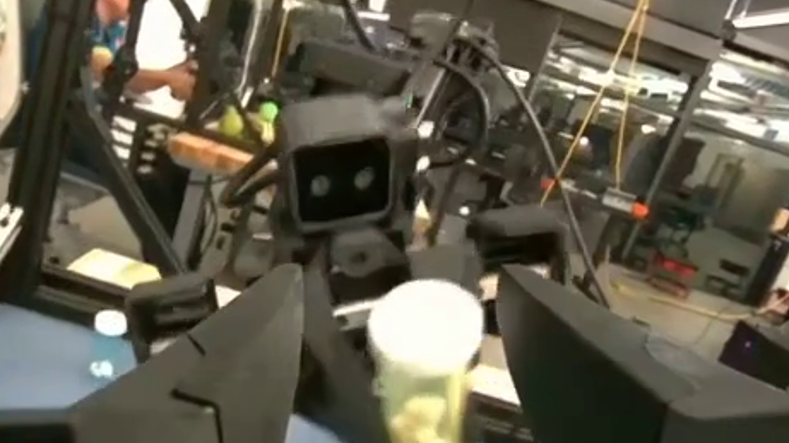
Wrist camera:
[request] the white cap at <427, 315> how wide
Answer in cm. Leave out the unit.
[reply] 2.8
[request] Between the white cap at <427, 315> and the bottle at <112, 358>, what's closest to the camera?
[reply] white cap
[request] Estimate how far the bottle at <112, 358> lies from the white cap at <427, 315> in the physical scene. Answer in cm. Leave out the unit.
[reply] 48.4
